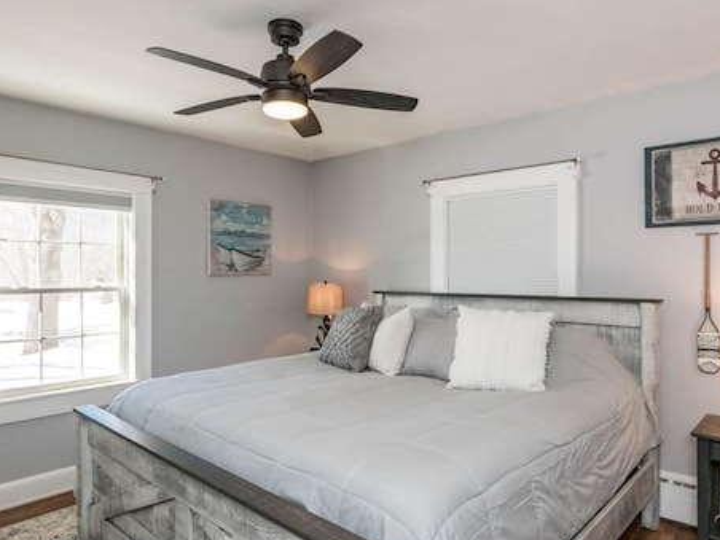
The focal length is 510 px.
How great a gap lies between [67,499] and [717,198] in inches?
168

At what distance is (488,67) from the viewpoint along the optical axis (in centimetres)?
268

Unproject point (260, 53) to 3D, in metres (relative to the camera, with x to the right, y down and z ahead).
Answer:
(-0.49, -1.07, 2.50)

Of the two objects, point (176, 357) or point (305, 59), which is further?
point (176, 357)

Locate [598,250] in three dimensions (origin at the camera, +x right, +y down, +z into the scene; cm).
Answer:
(151, -12, 315)

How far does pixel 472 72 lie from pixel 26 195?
2.87 metres

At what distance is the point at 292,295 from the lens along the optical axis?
484 cm

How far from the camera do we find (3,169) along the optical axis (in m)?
3.19

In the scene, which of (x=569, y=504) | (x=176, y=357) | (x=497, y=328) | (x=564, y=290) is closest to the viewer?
(x=569, y=504)

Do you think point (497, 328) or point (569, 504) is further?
point (497, 328)

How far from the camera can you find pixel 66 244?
3.58 m

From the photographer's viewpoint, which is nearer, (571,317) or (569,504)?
(569,504)

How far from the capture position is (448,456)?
1.57 metres

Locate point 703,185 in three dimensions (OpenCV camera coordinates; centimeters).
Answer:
(192, -47, 275)

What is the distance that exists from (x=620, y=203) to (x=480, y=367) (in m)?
1.42

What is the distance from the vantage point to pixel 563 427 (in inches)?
76.7

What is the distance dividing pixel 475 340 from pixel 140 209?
2.63m

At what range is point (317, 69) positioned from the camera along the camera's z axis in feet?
6.66

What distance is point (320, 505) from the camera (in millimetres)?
1508

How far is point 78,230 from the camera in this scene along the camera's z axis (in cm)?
364

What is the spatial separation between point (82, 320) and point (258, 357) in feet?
4.79

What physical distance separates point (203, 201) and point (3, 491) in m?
2.32

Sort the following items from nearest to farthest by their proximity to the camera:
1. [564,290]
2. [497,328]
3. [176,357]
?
[497,328], [564,290], [176,357]
